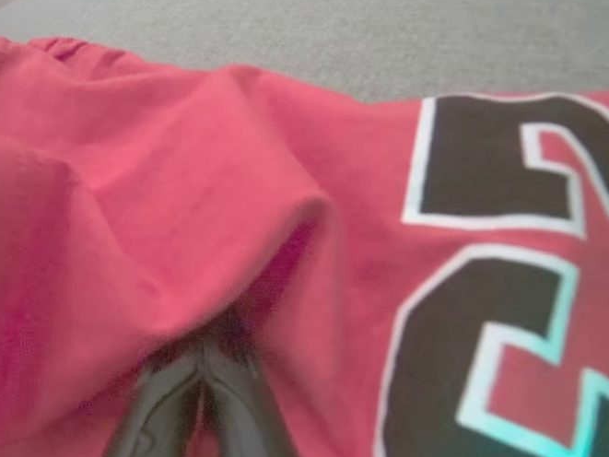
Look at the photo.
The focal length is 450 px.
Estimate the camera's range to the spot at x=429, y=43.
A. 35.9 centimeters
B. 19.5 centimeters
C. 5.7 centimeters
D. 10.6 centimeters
B
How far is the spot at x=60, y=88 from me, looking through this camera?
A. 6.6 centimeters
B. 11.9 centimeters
B
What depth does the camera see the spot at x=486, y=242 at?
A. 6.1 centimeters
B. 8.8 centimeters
B
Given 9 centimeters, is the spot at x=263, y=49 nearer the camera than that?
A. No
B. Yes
A
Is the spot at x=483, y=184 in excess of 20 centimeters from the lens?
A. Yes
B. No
B
